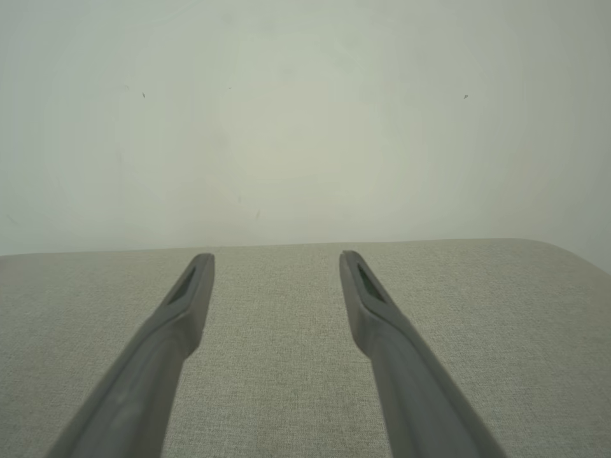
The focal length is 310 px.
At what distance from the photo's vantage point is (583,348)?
10.30 inches

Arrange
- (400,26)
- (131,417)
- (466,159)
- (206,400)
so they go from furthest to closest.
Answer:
(466,159) > (400,26) > (206,400) > (131,417)

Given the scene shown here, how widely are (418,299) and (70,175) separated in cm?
69.9

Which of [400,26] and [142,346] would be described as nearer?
[142,346]

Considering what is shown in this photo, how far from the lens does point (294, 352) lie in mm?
265

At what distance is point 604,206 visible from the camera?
1.941 feet

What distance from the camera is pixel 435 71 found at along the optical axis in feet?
1.771

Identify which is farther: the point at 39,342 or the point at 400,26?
the point at 400,26

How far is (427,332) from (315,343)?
10.2 centimetres

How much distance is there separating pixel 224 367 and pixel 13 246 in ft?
2.515

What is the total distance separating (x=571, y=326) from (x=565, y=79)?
45.2cm

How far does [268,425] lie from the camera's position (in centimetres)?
20.6

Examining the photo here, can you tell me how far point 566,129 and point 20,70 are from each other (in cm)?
99.9

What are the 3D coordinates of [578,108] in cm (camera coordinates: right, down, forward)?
(46.1, -20.3, 54.5)

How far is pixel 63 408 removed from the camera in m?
0.219

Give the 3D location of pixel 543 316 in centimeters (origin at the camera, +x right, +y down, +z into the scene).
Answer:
(23.0, 8.5, 30.1)

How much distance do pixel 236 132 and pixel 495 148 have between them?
46.4 cm

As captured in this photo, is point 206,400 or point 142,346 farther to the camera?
point 206,400

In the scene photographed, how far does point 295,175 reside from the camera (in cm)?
60.5

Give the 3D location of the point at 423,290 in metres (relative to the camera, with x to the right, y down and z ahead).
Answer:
(0.130, 0.068, 0.345)

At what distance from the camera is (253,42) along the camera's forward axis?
1.762 feet

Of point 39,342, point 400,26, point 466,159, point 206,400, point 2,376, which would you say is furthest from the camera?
point 466,159

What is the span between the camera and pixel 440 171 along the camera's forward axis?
589 mm
